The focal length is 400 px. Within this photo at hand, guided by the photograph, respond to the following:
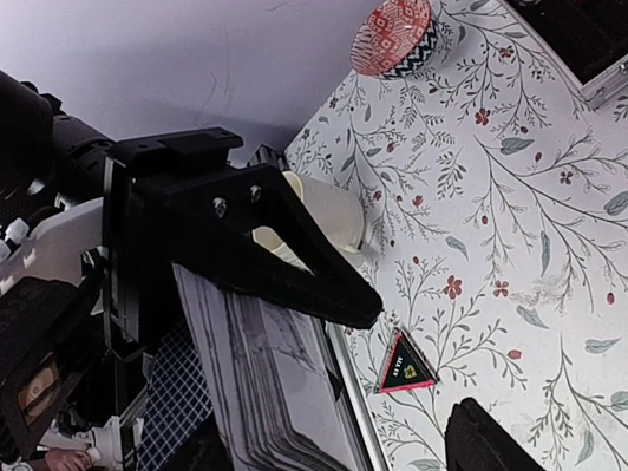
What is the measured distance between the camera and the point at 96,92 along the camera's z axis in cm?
52.6

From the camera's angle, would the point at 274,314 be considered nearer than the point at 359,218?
Yes

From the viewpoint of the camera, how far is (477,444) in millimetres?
76

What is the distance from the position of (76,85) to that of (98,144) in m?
0.449

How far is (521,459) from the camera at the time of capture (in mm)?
61

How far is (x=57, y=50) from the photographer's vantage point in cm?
45.5

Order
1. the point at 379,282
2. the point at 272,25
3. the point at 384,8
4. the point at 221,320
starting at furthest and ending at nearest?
1. the point at 272,25
2. the point at 384,8
3. the point at 379,282
4. the point at 221,320

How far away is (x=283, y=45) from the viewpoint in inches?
21.68

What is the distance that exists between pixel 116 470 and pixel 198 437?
3.521 ft

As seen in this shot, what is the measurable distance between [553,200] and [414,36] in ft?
0.893

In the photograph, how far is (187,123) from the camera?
0.612m

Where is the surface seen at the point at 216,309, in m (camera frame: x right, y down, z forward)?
(-0.029, 0.022, 0.117)

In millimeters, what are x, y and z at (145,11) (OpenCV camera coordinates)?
(-235, -300, 458)

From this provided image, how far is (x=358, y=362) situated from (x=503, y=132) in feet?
0.861

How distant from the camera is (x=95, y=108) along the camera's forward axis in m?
0.544

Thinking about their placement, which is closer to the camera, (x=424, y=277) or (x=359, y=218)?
(x=424, y=277)

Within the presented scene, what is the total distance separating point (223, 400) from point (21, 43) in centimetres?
60.7

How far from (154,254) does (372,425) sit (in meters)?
0.305

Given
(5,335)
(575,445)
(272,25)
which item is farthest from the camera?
(272,25)

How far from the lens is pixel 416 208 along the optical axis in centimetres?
38.6

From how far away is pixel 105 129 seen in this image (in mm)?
578

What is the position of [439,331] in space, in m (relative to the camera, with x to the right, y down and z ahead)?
(0.107, 0.083, 0.330)

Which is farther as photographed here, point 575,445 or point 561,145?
point 561,145
